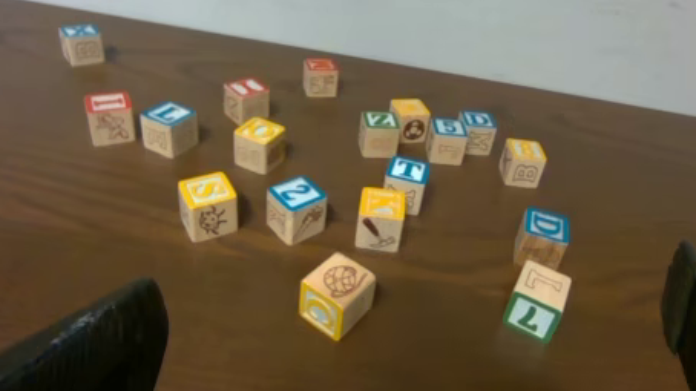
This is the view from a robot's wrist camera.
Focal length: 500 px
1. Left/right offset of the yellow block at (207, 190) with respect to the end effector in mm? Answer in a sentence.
Laterally, the yellow block at (207, 190) lies away from the gripper tips by 132 millimetres to the left.
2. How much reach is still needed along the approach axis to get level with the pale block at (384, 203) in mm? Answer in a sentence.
The pale block at (384, 203) lies ahead of the gripper tips, along the gripper axis, by 217 millimetres.
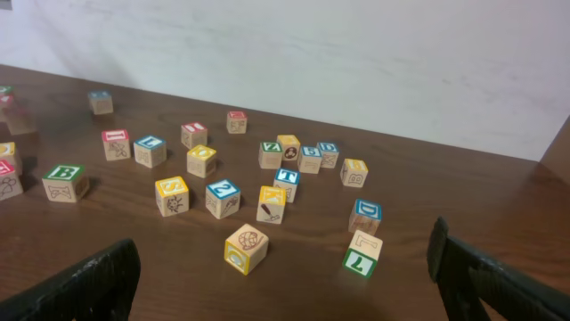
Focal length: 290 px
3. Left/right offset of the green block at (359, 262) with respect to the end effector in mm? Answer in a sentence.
Laterally, the green block at (359, 262) lies away from the gripper tips by 77 millimetres to the right.
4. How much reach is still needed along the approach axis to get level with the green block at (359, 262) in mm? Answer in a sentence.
The green block at (359, 262) lies ahead of the gripper tips, along the gripper axis, by 152 millimetres.
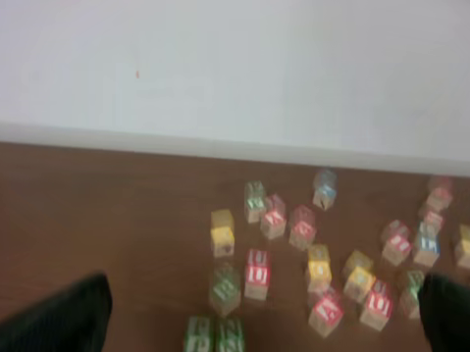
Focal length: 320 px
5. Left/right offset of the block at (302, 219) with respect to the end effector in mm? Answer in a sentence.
Laterally, the block at (302, 219) lies away from the gripper tips by 63 millimetres to the right.
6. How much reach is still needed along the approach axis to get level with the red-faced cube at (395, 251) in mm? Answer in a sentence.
The red-faced cube at (395, 251) lies ahead of the gripper tips, along the gripper axis, by 315 millimetres.
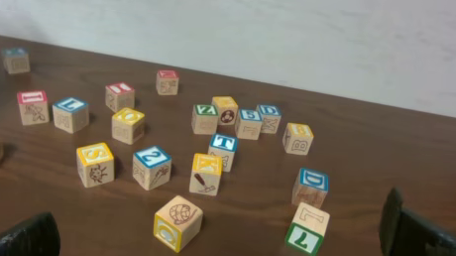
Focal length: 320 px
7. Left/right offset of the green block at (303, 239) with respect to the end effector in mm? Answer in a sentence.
Laterally, the green block at (303, 239) lies away from the gripper tips by 77 millimetres to the right.
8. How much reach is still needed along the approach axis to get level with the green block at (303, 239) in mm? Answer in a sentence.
The green block at (303, 239) lies ahead of the gripper tips, along the gripper axis, by 152 millimetres.
